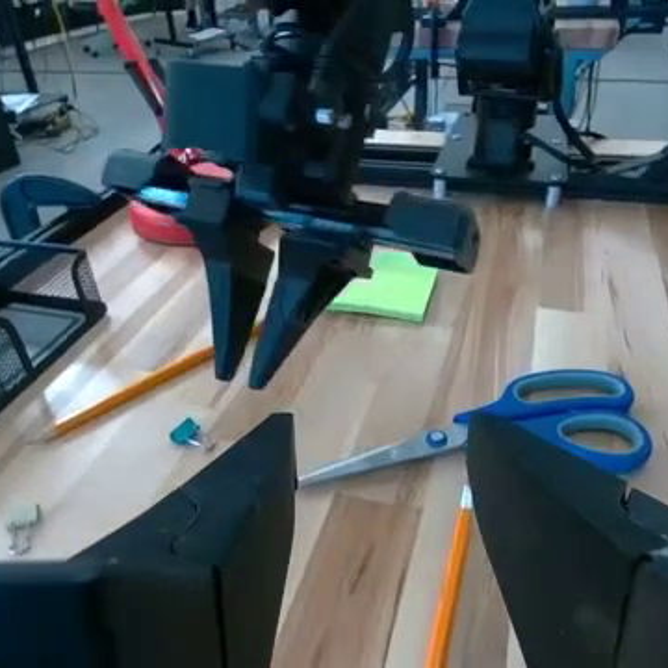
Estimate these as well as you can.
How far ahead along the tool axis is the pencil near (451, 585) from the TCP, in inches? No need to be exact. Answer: 4 in
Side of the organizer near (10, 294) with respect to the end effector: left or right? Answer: left
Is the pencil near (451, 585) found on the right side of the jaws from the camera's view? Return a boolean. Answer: true
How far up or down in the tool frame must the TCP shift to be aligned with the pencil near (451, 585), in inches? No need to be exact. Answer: 5 in down
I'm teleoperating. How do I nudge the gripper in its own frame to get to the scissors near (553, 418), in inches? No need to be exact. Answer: 4 in to the right, 4 in down and 7 in forward
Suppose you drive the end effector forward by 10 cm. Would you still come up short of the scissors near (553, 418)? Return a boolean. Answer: true
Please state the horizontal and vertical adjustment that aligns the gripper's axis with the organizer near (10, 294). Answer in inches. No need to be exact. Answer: 11 in to the left and 3 in down
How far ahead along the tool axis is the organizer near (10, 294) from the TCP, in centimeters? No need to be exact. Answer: 35 cm
